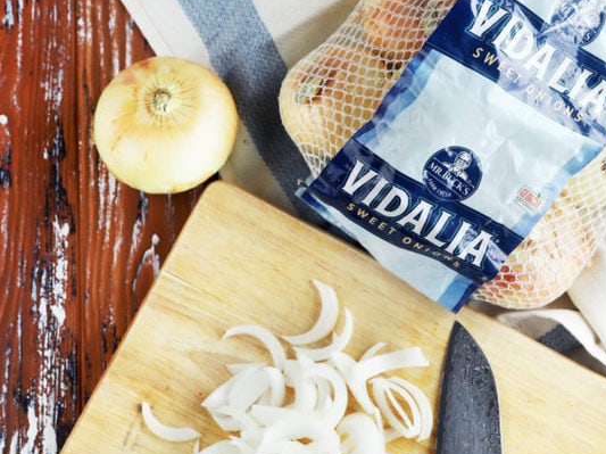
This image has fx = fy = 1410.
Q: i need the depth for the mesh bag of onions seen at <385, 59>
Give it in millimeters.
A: 855 mm
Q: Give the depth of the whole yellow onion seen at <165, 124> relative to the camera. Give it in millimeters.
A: 865 mm
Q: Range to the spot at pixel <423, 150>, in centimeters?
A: 81.9 cm
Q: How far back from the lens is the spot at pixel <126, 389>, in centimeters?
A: 88.4 cm
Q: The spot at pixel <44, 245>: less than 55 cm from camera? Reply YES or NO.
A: NO
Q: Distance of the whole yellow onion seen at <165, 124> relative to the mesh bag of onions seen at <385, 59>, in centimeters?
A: 14.0 cm
